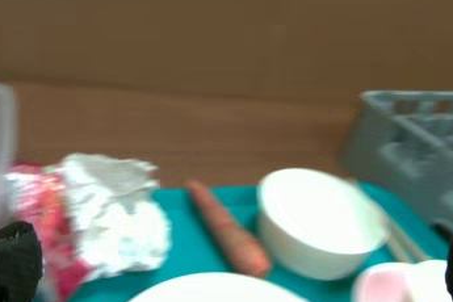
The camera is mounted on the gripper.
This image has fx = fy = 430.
<question>Check whether the width of the bowl at (321, 230) is under 7 centimetres. Yes or no?</question>
<answer>No.</answer>
<question>Looking at this photo, what's the depth of the bowl at (321, 230)? No need to be exact.</question>
<answer>41 centimetres.</answer>
